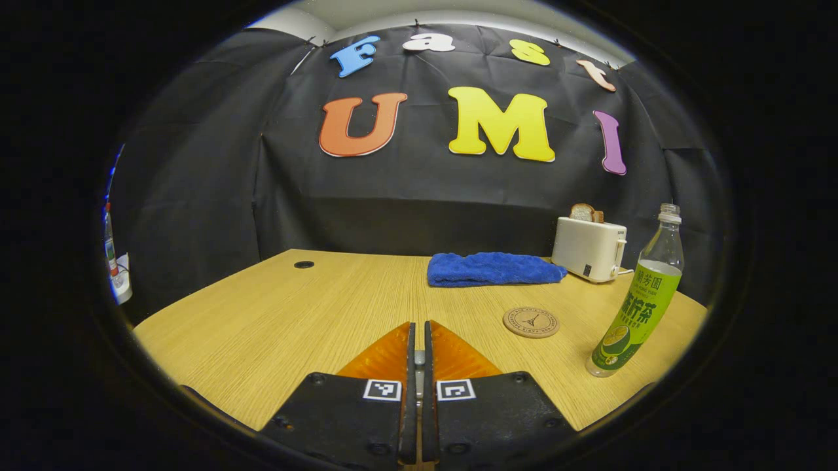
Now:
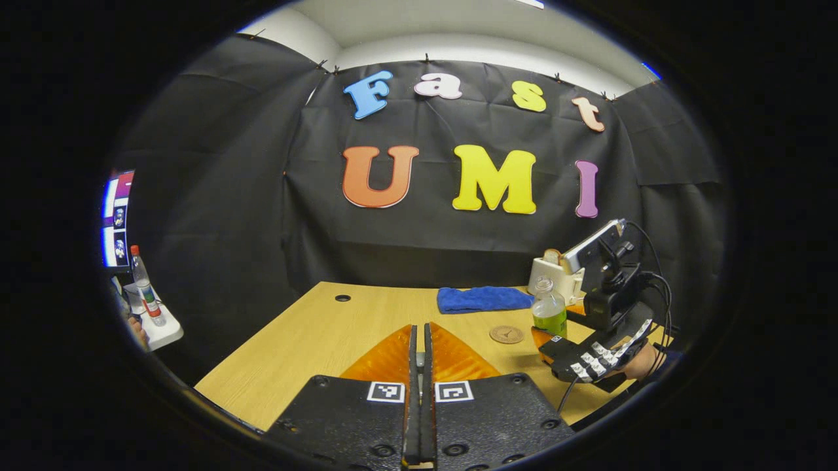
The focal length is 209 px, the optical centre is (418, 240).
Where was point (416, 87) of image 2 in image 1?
[405, 45]
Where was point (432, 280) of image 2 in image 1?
[425, 243]
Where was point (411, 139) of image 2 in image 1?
[398, 87]
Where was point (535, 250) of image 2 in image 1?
[559, 208]
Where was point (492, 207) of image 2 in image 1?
[500, 151]
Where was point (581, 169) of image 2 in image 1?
[600, 119]
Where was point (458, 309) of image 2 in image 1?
[456, 279]
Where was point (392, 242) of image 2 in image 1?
[373, 196]
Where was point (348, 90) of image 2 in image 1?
[334, 56]
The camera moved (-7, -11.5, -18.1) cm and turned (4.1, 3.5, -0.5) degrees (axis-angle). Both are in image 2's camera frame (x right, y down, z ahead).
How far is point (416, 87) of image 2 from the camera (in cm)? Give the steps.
Same point in image 1: (405, 45)
Lens distortion: too large to triangulate
Depth by eye ≈ 75.7 cm
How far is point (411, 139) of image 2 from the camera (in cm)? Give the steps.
Same point in image 1: (398, 87)
Lens distortion: too large to triangulate
Depth by eye ≈ 77.4 cm
